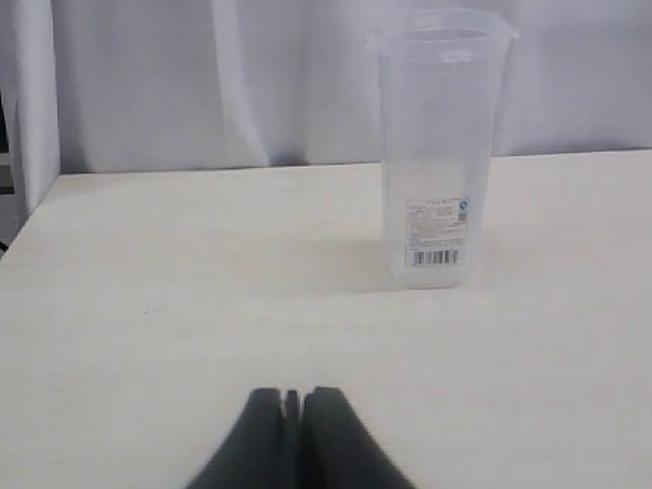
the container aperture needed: 7.0 centimeters
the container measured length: 18.5 centimeters
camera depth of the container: 44.0 centimeters
